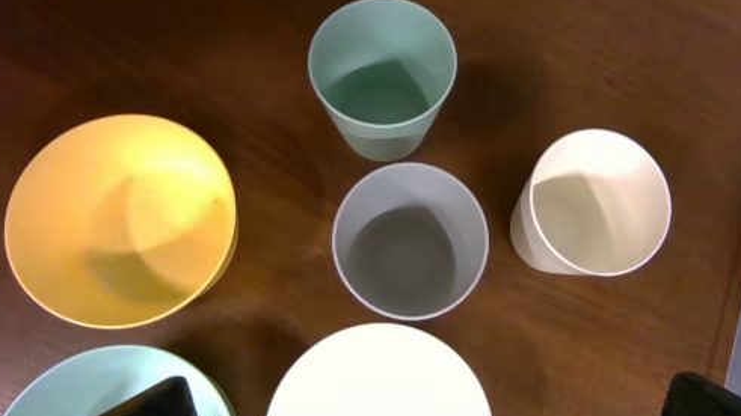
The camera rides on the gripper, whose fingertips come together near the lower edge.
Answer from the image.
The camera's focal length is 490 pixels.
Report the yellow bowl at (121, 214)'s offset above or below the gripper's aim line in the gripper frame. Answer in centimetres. Go 5.4cm down.
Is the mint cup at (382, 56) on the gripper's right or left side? The mint cup at (382, 56)? left.
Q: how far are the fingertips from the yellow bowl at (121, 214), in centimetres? Around 29.1cm to the yellow bowl at (121, 214).
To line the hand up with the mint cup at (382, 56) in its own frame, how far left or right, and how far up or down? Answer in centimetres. Go 3.3cm left and 3.4cm up.
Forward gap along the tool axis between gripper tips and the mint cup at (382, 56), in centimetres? Close to 25.2cm.
